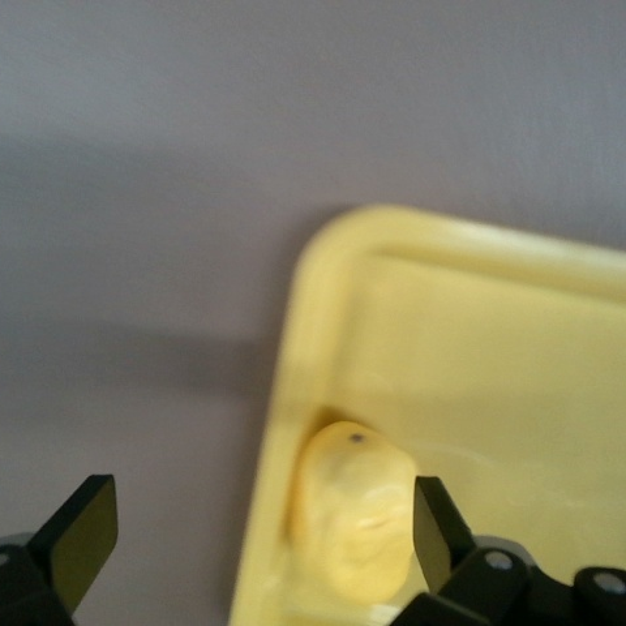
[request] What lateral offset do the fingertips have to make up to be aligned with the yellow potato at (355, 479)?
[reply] 3.8 centimeters to the right, more or less.
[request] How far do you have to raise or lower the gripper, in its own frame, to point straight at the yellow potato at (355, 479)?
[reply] It's 2.0 centimeters down in the gripper's frame.
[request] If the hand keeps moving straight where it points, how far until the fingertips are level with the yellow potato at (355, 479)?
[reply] Approx. 7.3 centimeters.
